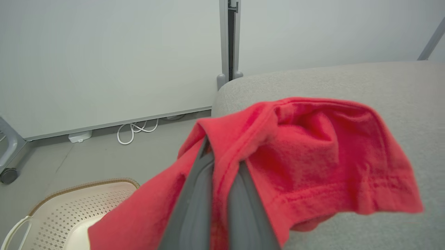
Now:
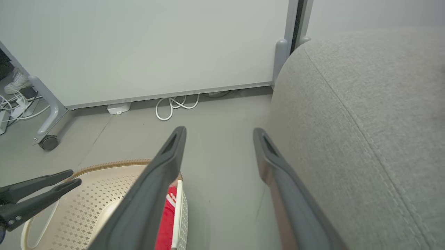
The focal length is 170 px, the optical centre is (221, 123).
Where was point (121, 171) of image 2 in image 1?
[88, 191]
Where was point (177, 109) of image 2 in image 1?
[138, 133]
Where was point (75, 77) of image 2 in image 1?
[36, 111]
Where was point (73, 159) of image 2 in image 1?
[36, 189]
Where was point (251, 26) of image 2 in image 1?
[195, 65]
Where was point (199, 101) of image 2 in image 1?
[158, 125]
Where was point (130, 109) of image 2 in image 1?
[91, 136]
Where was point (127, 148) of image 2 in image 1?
[90, 173]
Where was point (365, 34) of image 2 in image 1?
[259, 78]
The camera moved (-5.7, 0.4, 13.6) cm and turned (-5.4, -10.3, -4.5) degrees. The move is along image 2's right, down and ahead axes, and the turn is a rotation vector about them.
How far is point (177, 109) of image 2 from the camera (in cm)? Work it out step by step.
In image 1: (138, 133)
Lens distortion: small
With the camera's turn undone = (138, 133) rotated by (5.4, 10.3, 4.5) degrees = (173, 112)
Parallax in x = 173 - 177 = -4 px, too small to triangulate
Depth by eye ≈ 74.8 cm
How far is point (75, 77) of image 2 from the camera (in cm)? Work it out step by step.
In image 1: (36, 111)
Lens distortion: too large to triangulate
Depth by eye ≈ 63.6 cm
